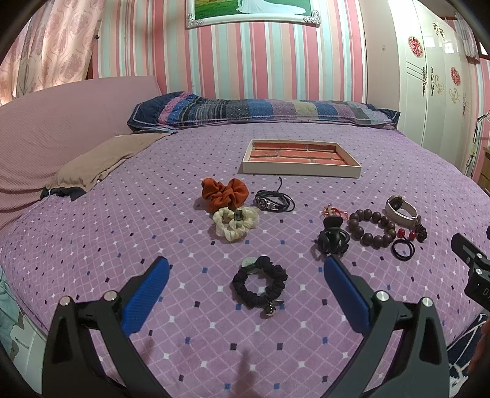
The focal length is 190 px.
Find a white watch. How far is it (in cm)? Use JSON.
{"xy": [395, 203], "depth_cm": 30.7}
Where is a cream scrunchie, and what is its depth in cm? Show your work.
Location: (230, 228)
Edges: (216, 227), (259, 215)
Span in the image = sqrt((259 - 216)^2 + (227 - 215)^2) = 45 px
Actual span ≈ 7.3 cm
Distance from the camera = focal length * actual span / span in the image = 190 * 7.3 / 45 = 30.8 cm
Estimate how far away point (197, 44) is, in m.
1.400
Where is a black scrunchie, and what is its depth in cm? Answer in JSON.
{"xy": [278, 274], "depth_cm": 21.6}
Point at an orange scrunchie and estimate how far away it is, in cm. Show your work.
Location: (232, 195)
Edges: (201, 195), (248, 194)
Span in the image = sqrt((248 - 201)^2 + (195 - 194)^2) = 47 px
Actual span ≈ 8.8 cm
Distance from the camera = focal length * actual span / span in the image = 190 * 8.8 / 47 = 35.6 cm
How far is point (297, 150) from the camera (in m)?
0.666
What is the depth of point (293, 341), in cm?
16.0
